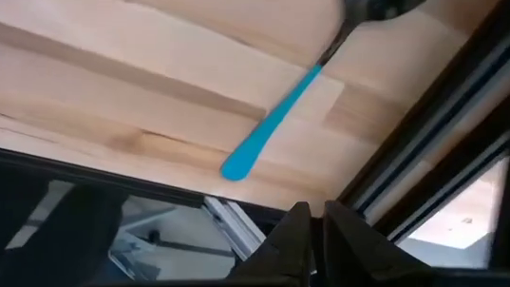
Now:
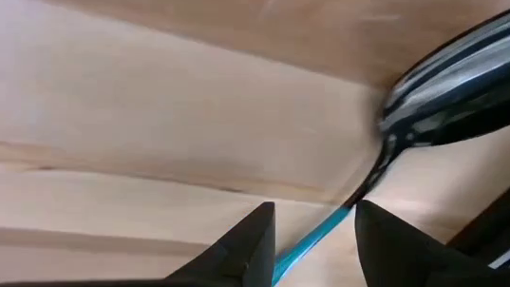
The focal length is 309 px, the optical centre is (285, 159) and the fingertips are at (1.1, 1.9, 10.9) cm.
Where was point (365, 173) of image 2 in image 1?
[330, 41]
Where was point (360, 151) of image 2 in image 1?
[328, 19]
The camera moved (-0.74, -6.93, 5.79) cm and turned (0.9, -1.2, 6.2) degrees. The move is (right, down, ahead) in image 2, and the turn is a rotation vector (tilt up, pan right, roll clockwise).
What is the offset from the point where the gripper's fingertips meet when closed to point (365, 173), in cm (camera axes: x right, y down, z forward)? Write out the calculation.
In image 1: (330, 41)
Lens distortion: small
Without the rotation = (330, 41) rotated by (-0.9, 1.2, -6.2) degrees = (324, 42)
Disparity in y = 42 − 173 = -131 px
Pixels from centre = 42 − 159 = -117 px
Depth = (focal length × move down − pixels from centre × move ahead) ÷ disparity = (309 × (-6.93) − (-117) × 5.79) ÷ (-131) = (-2141.37 − (-677.43)) ÷ (-131) = -1463.94 ÷ (-131) = 11.2 cm
Right of the camera = (x − centre x) × depth ÷ focal length = (365 − 285) × 11.2 ÷ 309 = 2.9 cm
Down from the camera = (y − centre y) × depth ÷ focal length = (173 − 159) × 11.2 ÷ 309 = 0.5 cm
From the fingertips = (right, down, depth) − fingertips = (2.9, 0.5, 11.2) − (1.1, 1.9, 10.9) = (1.8, -1.4, 0.3) cm
Would closing now pinch that exact spot? maybe
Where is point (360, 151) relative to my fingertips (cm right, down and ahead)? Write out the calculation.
In image 1: (328, 19)
Lens distortion: small
Without the rotation = (328, 19) rotated by (-0.9, 1.2, -6.2) degrees = (319, 20)
Disparity in y = 20 − 151 = -131 px
Pixels from centre = 20 − 159 = -139 px
Depth = (focal length × move down − pixels from centre × move ahead) ÷ disparity = (309 × (-6.93) − (-139) × 5.79) ÷ (-131) = (-2141.37 − (-804.81)) ÷ (-131) = -1336.56 ÷ (-131) = 10.2 cm
Right of the camera = (x − centre x) × depth ÷ focal length = (360 − 285) × 10.2 ÷ 309 = 2.5 cm
Down from the camera = (y − centre y) × depth ÷ focal length = (151 − 159) × 10.2 ÷ 309 = -0.3 cm
From the fingertips = (right, down, depth) − fingertips = (2.5, -0.3, 10.2) − (1.1, 1.9, 10.9) = (1.4, -2.2, -0.7) cm
Would closing now pinch that exact spot? no
